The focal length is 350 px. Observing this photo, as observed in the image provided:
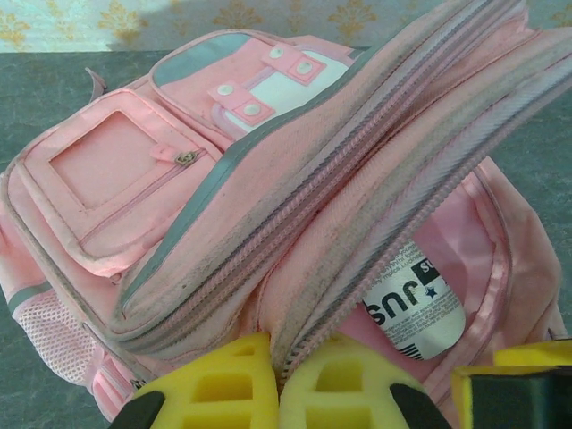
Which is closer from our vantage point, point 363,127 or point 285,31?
point 363,127

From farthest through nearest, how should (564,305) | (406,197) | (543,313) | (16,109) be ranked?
(16,109)
(564,305)
(543,313)
(406,197)

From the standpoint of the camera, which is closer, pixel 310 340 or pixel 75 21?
pixel 310 340

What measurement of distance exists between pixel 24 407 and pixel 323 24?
50.0cm

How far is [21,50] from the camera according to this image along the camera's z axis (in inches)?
17.94

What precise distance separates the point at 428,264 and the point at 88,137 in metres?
0.27

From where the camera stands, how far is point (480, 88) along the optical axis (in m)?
0.08

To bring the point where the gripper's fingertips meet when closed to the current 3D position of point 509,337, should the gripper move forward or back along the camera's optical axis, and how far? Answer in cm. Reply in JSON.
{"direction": "forward", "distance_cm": 15.2}

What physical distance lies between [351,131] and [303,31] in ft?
1.42

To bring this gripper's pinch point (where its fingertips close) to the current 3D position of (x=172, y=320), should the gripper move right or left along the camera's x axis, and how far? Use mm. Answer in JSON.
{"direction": "left", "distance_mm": 30}

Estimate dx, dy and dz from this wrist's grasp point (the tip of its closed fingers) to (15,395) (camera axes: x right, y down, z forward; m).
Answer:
(-0.213, 0.109, 0.184)

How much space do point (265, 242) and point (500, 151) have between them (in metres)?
0.40

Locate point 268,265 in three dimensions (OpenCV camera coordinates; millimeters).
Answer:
(-3, 13, 88)

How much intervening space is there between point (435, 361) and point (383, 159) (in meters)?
0.22

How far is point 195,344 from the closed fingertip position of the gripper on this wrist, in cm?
2.5

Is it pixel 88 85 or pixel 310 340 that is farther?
pixel 88 85

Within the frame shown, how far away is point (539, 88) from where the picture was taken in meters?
0.07

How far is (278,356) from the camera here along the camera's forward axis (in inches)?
2.91

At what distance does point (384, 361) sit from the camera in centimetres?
7.0

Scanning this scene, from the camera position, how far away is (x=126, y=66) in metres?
0.45

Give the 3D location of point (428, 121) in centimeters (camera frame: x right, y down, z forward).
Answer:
(3.3, -2.1, 7.9)

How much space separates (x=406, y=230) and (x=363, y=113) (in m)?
0.03

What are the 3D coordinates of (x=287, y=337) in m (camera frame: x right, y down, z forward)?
(0.001, 0.026, 0.076)

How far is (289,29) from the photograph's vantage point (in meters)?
0.45

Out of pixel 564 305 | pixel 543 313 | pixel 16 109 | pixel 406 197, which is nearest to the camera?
pixel 406 197

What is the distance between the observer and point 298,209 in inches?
3.27

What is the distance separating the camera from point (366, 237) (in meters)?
0.07
